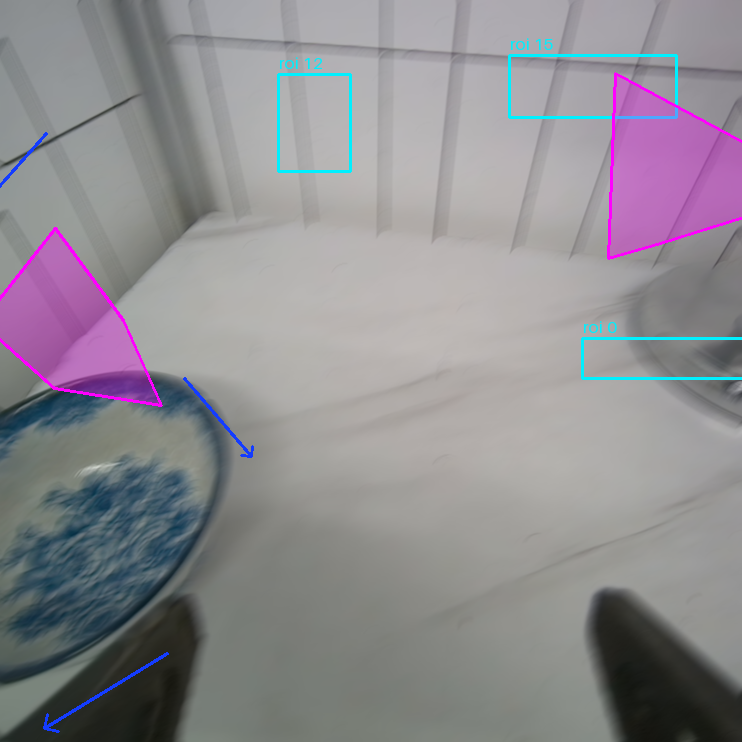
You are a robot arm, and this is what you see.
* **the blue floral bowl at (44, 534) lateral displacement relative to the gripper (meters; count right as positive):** -0.15
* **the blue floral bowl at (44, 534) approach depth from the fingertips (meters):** 0.08
